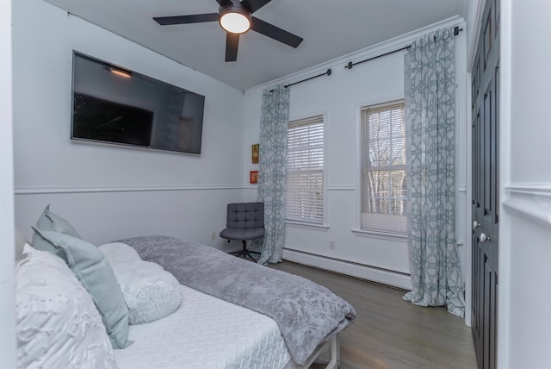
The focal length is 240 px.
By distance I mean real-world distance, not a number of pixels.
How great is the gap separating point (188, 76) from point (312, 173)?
2242mm

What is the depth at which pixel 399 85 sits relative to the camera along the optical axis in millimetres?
2746

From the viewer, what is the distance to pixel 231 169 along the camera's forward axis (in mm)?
4078

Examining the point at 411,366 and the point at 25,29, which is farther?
the point at 25,29

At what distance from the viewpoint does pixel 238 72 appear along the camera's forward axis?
3.60m

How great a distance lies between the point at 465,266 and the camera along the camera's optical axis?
2324 millimetres

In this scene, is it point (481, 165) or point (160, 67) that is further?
point (160, 67)

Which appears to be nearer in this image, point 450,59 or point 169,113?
point 450,59

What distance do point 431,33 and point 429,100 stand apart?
701 millimetres

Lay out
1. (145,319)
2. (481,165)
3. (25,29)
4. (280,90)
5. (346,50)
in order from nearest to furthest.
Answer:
(145,319) → (481,165) → (25,29) → (346,50) → (280,90)

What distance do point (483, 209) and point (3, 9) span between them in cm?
192

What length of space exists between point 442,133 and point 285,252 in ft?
8.22

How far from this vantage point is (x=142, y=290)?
114 cm

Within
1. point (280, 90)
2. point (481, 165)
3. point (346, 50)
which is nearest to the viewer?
point (481, 165)

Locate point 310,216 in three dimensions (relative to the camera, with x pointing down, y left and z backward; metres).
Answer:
(0.47, -0.51, -3.54)

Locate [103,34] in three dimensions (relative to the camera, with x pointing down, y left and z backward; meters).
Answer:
(-1.62, 1.86, -2.66)

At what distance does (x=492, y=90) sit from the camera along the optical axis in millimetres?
1157

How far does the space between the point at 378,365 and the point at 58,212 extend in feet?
9.82

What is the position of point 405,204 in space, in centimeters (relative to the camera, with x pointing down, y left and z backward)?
(23, -147, -276)

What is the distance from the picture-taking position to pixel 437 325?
203 centimetres

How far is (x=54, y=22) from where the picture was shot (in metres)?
2.33

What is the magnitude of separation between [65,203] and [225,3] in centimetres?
233

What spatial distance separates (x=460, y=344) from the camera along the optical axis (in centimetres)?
179
